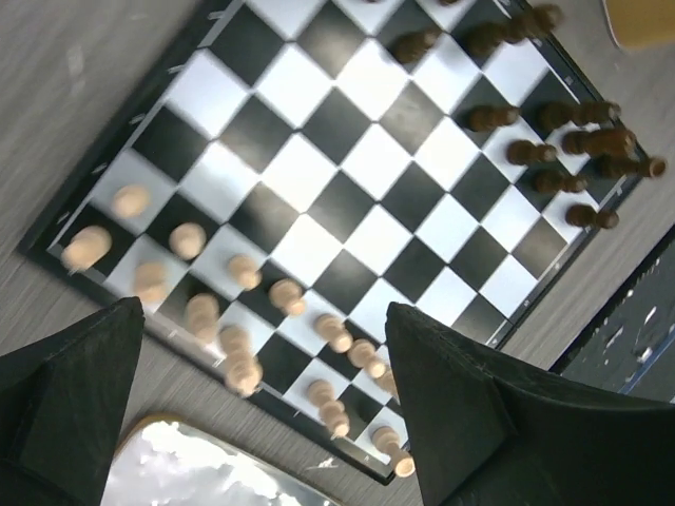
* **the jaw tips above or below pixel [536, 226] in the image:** Below.
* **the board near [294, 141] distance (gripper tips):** 5.0 in.
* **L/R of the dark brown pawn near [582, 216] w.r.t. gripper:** Right.
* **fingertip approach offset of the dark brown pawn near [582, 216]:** 4.7 in.
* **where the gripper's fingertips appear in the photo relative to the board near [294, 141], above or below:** Below.
